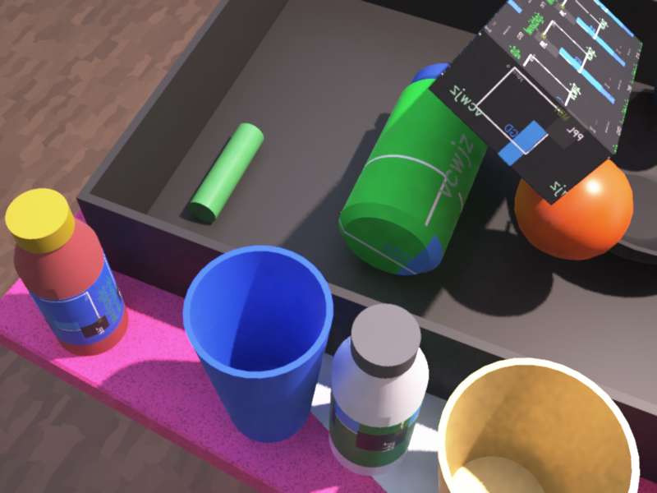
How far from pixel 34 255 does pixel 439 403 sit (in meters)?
0.237

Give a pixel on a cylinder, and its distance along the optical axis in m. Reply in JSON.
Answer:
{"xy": [226, 172], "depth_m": 0.529}

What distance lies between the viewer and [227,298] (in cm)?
40.8

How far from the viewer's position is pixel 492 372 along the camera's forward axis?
37.6 cm

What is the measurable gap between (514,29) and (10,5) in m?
1.397

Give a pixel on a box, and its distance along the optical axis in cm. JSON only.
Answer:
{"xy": [545, 89], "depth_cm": 36.0}

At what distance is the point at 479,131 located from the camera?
15.01 inches

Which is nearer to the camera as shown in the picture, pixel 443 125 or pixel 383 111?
pixel 443 125

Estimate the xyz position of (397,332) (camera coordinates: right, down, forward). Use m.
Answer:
(0.030, 0.037, 0.350)

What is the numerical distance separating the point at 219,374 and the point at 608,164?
9.24 inches

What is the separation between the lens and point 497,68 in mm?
364

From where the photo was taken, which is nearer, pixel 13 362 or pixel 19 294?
pixel 19 294

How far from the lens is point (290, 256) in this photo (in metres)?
0.387

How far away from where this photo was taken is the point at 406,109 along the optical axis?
0.507 m

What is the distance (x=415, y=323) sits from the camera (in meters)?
0.353

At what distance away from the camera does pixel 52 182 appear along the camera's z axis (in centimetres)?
131.6

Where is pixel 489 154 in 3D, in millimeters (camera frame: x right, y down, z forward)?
(112, -64, 565)

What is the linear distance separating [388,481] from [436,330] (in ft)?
0.309

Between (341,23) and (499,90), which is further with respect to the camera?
(341,23)
